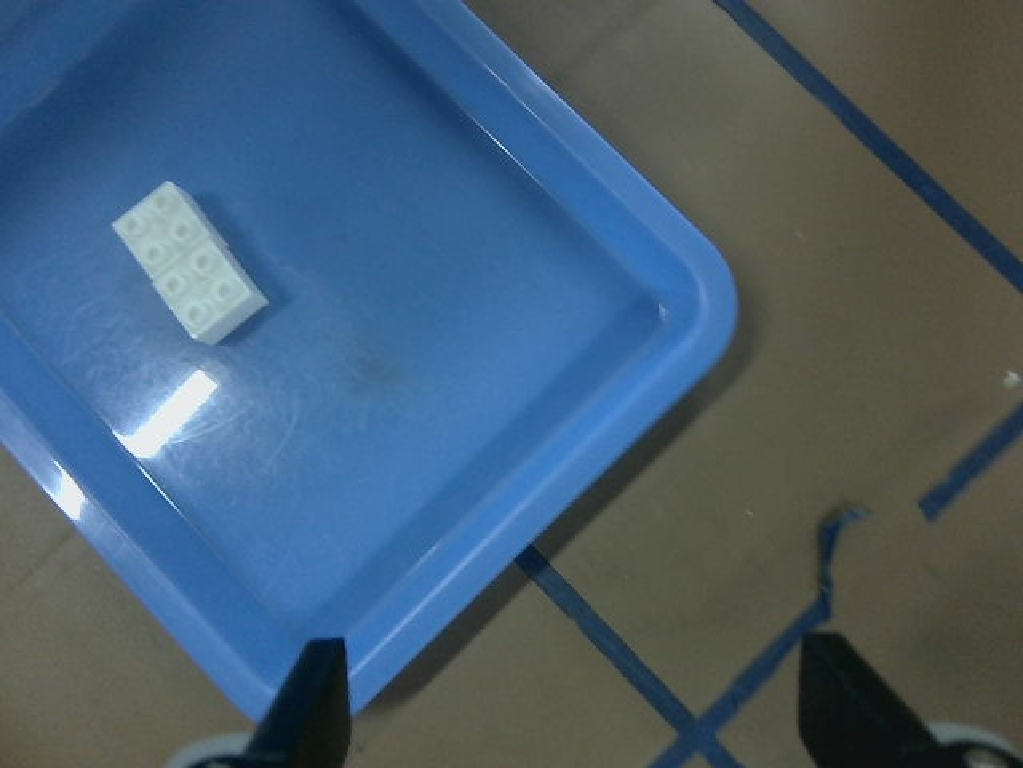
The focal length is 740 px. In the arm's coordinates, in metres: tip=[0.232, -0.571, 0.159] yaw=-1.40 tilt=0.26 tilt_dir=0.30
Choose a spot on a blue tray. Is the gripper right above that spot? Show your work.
Blue tray: pixel (491, 308)
Going straight down, the gripper lands at: (558, 573)
Error right in the picture ≈ -0.027 m
Error up in the picture ≈ 0.116 m
Picture right, in the arm's axes = (cos(yaw), sin(yaw)) = (cos(-1.40), sin(-1.40)) = (0.170, -0.985)
Picture up, in the arm's axes = (-sin(yaw), cos(yaw)) = (0.985, 0.170)
Move = error right × picture right + error up × picture up = -0.027 × (0.170, -0.985) + 0.116 × (0.985, 0.170) = (0.110, 0.046) m
Goal = tip + move = (0.232, -0.571) + (0.110, 0.046) = (0.342, -0.525) m
Distance to move = √(0.110² + 0.046²) = 0.119 m
Lined up (within 0.02 m)? 0.119 ≥ 0.02, so no
